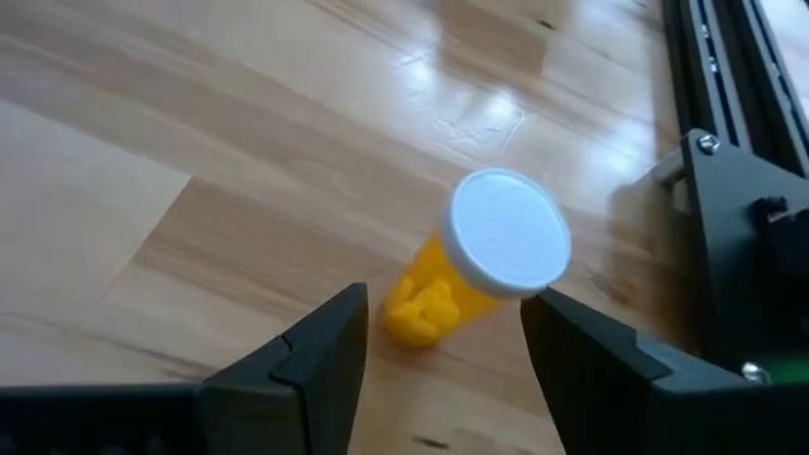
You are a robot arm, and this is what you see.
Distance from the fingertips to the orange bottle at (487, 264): 3.6 cm.
